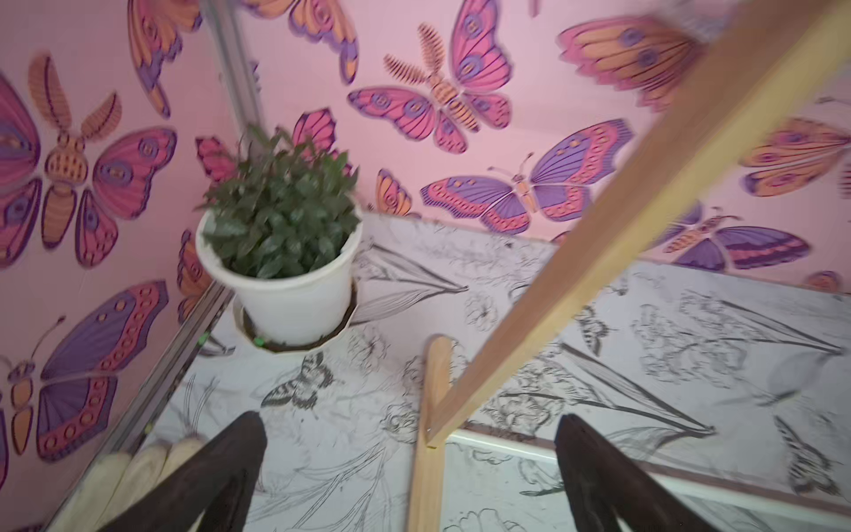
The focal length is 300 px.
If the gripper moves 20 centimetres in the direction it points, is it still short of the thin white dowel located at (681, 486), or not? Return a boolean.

False

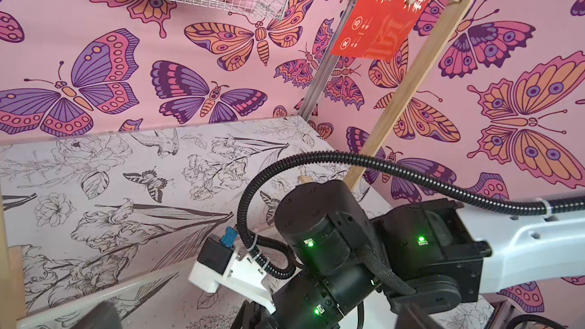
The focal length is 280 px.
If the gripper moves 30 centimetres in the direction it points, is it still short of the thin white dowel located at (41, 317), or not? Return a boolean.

False

